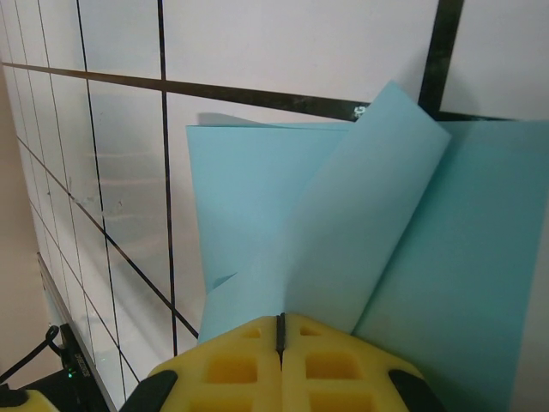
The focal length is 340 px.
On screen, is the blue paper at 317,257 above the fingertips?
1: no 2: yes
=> 2
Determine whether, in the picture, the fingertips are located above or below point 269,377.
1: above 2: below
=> 1
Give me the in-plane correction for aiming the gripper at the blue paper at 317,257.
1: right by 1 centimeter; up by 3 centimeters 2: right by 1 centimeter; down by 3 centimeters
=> 1
